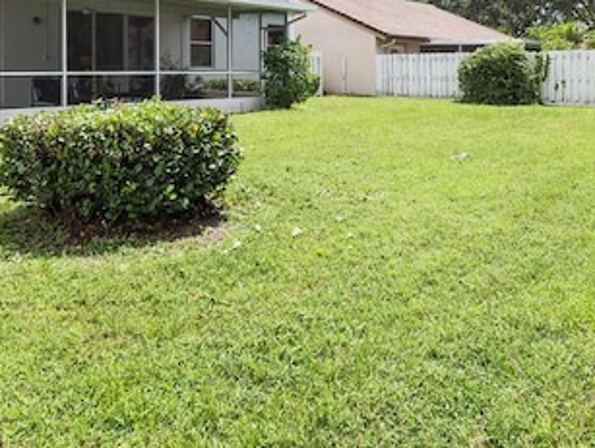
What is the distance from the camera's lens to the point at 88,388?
326 cm

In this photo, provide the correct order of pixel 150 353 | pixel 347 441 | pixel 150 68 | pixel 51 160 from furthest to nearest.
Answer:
pixel 150 68 → pixel 51 160 → pixel 150 353 → pixel 347 441

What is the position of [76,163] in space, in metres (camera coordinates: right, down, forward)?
(-1.66, -0.48, 5.25)

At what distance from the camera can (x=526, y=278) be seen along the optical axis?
420 cm

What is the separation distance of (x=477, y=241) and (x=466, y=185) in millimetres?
1872

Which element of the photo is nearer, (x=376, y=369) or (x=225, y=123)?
(x=376, y=369)

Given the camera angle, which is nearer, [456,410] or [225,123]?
[456,410]

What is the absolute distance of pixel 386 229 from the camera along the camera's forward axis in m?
5.31

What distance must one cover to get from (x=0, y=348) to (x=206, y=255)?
1.53m

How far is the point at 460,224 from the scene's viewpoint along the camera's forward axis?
5386mm

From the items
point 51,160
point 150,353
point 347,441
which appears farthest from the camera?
point 51,160

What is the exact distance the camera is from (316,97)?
20984 millimetres

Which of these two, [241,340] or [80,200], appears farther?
[80,200]

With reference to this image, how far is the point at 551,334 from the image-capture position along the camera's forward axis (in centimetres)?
346

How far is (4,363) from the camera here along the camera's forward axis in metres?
3.52

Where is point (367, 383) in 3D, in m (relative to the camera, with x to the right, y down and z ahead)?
(0.33, 0.71, 3.15)

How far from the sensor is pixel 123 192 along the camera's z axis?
5223 mm

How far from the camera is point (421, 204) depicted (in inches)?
237

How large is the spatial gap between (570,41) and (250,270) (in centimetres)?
2094

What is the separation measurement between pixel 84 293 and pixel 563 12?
45.9m

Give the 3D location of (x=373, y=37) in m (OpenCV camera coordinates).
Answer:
(2.69, -6.60, 22.70)

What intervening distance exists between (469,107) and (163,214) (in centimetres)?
1146

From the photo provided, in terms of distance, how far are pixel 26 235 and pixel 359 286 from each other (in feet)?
9.23
